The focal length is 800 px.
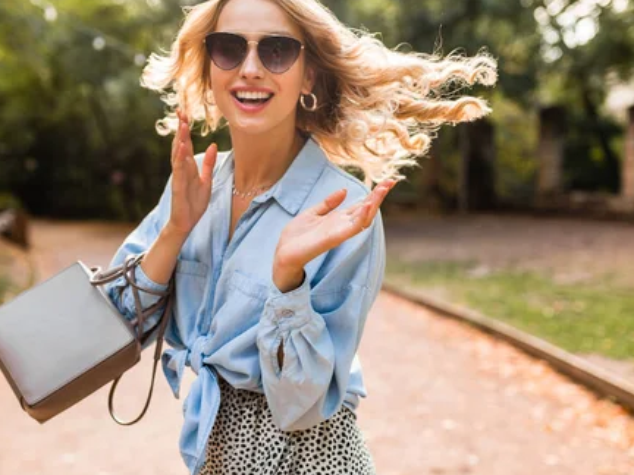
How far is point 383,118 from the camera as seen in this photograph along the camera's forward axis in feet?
7.02

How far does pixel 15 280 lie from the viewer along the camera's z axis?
1373 centimetres

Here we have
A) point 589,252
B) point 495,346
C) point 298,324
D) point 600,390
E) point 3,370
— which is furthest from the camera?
point 589,252

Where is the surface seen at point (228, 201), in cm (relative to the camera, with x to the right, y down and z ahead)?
(-23, -9, 205)

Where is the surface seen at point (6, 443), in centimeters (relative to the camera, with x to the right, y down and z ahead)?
(-221, 147, 557)

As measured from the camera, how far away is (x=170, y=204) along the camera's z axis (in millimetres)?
2126

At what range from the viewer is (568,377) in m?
7.13

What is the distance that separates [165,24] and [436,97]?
811 inches

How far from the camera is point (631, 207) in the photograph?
1896 centimetres

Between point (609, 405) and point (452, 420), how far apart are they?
1.27 meters

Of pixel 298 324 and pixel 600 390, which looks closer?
pixel 298 324

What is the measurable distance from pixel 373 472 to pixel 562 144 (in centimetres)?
2201

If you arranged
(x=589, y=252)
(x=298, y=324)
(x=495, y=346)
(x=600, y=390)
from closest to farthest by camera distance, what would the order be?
(x=298, y=324) < (x=600, y=390) < (x=495, y=346) < (x=589, y=252)

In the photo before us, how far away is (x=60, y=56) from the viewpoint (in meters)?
23.9

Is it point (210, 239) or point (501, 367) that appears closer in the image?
point (210, 239)

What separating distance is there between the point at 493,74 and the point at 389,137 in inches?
13.4

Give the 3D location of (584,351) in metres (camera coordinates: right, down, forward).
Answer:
(2.50, 1.06, 7.61)

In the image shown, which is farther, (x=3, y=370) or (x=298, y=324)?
(x=3, y=370)

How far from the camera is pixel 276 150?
2.05 metres

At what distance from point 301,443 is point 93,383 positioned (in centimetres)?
55

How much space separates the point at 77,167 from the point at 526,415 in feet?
103

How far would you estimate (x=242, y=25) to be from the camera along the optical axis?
193 centimetres

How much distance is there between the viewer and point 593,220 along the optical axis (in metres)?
19.9
